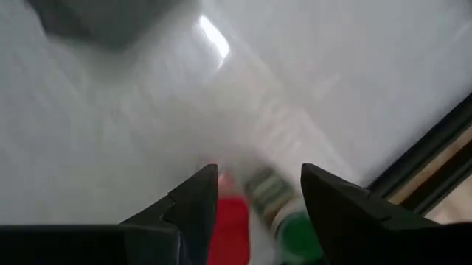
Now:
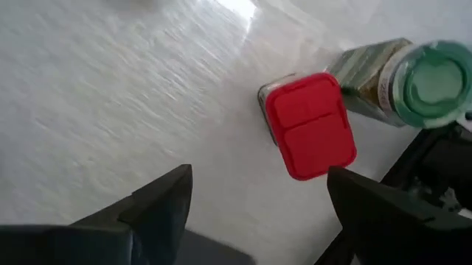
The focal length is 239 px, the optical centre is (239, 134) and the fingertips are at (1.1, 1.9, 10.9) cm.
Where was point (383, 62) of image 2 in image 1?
[279, 205]
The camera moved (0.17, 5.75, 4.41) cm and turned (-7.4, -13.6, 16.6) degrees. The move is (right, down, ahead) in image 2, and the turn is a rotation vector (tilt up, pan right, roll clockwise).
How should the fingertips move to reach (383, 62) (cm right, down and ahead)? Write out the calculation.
Same point in image 1: (279, 205)
Lens distortion: small
Corrected for the turn = (279, 205) rotated by (7.4, 13.6, -16.6) degrees = (354, 154)
Disparity in y = 154 - 62 = 92 px
Pixels from centre = 154 - 134 = 20 px
Depth = (focal length × move down - pixels from centre × move ahead) / disparity = (239 × 5.75 - 20 × 4.41) / 92 = (1374.25 - 88.2) / 92 = 1286.05 / 92 = 14.0 cm
Right of the camera = (x - centre x) × depth / focal length = (383 - 239) × 14.0 / 239 = 8.4 cm
Down from the camera = (y - centre y) × depth / focal length = (62 - 134) × 14.0 / 239 = -4.2 cm
From the fingertips = (right, down, depth) - fingertips = (8.4, -4.2, 14.0) - (1.1, 1.9, 10.9) = (7.3, -6.1, 3.1) cm
If I closed now, would that point be between the fingertips? no
